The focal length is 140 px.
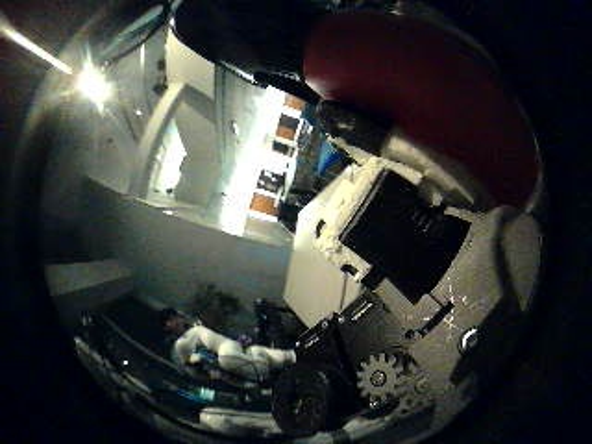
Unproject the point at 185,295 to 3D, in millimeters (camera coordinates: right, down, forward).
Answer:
(-1888, 1331, 1850)

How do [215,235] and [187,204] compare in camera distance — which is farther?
[187,204]

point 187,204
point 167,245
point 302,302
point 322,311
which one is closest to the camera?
point 322,311

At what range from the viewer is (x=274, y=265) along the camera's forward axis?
2.234m

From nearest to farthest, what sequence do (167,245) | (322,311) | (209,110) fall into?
(322,311) → (167,245) → (209,110)

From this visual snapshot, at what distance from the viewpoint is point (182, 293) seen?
1.838 meters

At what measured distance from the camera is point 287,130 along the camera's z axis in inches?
200.71

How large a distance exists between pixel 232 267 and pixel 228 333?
1.335m

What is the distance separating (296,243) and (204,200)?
12.336 feet

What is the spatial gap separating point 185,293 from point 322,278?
256.1 centimetres

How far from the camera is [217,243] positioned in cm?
206.2

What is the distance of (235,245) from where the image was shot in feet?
6.979

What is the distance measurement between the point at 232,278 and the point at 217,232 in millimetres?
789

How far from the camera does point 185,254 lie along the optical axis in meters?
1.923

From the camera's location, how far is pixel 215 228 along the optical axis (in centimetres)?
209.7

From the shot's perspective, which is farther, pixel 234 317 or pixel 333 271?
pixel 234 317

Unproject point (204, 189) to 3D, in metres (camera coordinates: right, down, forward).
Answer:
(-2.681, -0.864, 3.701)

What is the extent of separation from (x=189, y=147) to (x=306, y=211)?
14.187ft

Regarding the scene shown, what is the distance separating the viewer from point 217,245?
6.759 ft

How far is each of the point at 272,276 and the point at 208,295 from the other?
1.173 metres

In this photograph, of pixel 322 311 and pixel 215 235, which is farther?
pixel 215 235

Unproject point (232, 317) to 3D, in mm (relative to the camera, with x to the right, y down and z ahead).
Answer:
(-1080, 1712, 1992)

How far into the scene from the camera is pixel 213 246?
6.700ft
